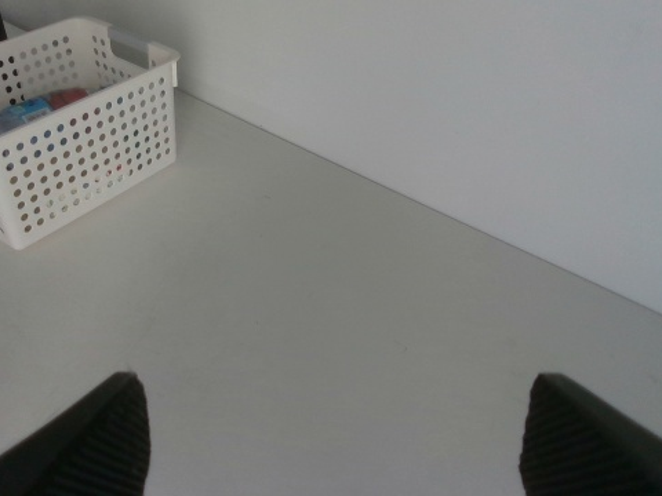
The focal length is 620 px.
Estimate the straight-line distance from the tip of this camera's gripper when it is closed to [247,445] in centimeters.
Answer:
41.8

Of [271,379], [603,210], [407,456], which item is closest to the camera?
[407,456]

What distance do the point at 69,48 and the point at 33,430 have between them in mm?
512

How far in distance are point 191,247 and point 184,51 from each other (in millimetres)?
364

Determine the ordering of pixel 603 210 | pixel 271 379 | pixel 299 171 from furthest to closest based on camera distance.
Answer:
pixel 299 171
pixel 603 210
pixel 271 379

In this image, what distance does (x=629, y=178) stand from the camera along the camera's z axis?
59.3 centimetres

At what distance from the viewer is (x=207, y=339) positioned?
1.937 feet

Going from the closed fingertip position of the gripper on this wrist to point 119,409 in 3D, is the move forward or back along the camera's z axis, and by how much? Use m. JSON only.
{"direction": "back", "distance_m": 0.019}

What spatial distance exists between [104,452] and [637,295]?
66.2cm

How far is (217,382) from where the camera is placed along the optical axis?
0.56m

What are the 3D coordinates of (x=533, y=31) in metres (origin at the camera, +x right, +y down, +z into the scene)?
(0.182, -0.196, 0.573)

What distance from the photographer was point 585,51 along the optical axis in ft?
1.82

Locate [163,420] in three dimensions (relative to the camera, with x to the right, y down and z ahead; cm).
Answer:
(-14.1, 14.6, 52.1)

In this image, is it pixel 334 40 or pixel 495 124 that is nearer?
pixel 495 124

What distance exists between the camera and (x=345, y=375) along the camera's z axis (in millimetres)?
568

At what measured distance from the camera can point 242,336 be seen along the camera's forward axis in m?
0.60

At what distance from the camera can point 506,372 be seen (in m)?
0.58

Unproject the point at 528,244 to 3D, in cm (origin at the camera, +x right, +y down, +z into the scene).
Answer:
(22.1, -0.4, 70.8)

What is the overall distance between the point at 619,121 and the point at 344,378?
0.34 meters

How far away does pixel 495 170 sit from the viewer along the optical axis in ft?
2.23

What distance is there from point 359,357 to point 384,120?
299 millimetres

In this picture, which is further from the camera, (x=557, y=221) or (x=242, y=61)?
(x=242, y=61)

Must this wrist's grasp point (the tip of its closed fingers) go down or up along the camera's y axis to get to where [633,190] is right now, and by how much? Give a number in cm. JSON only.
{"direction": "up", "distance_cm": 8.5}

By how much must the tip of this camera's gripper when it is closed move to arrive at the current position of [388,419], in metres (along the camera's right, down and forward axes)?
(0.047, 0.115, 0.417)

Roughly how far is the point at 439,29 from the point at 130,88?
33.6cm

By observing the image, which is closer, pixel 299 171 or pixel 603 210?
pixel 603 210

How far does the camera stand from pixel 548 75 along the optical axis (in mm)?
587
